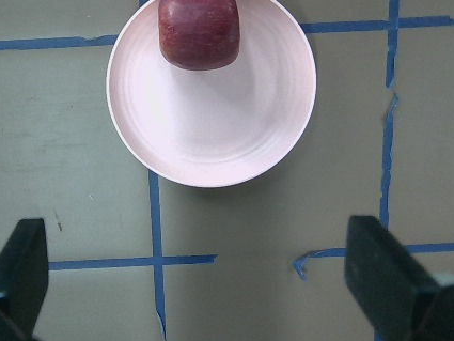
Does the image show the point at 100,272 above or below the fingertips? below
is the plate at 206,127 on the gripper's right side yes
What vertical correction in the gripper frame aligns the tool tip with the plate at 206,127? down 0.050 metres
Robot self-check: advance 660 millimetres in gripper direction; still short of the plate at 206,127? no
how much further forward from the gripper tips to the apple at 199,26 0.261 metres
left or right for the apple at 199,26 right
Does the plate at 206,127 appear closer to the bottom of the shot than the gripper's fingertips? no
